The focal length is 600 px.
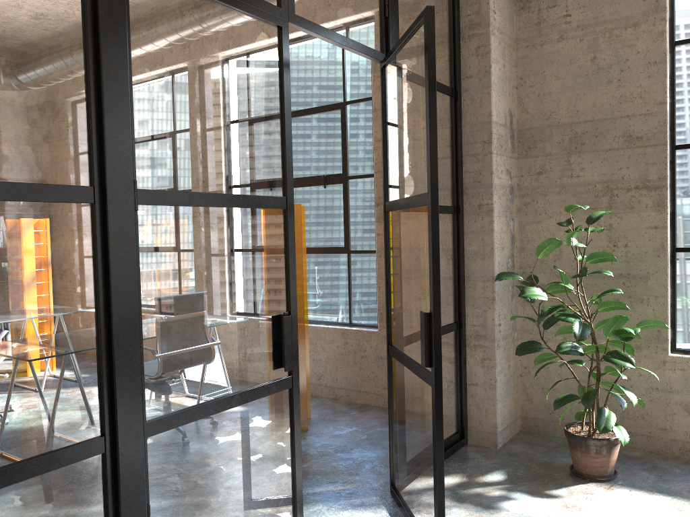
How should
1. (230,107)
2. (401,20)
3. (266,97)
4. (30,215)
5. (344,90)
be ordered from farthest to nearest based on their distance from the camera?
(344,90) → (401,20) → (266,97) → (230,107) → (30,215)

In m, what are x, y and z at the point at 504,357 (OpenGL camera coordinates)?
(1.05, -0.65, -3.94)

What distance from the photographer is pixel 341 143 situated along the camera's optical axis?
5.05 metres

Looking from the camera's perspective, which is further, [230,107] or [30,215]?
[230,107]

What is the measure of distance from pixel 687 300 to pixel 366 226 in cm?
238

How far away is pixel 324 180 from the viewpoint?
515 cm

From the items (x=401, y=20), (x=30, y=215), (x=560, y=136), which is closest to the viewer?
(x=30, y=215)

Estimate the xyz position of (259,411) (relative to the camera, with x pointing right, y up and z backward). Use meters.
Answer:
(-0.34, -0.61, -2.38)

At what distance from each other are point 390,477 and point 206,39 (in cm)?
236

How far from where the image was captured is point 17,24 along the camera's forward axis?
1609 millimetres

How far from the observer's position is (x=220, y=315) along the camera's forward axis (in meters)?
2.21

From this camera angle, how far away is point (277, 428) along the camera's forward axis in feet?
8.10

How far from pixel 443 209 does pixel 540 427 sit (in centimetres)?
170

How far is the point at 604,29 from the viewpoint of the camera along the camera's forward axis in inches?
148

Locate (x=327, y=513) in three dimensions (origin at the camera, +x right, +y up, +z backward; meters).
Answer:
(-0.09, -1.29, -3.02)

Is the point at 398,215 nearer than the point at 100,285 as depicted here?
No

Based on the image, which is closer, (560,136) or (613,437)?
(613,437)

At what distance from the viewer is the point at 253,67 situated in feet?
7.72

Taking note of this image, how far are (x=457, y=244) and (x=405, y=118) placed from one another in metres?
1.35

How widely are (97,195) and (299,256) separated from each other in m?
2.54

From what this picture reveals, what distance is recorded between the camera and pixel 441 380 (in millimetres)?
2427

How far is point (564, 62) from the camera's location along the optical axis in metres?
3.92

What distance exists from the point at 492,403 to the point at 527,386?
0.44 meters
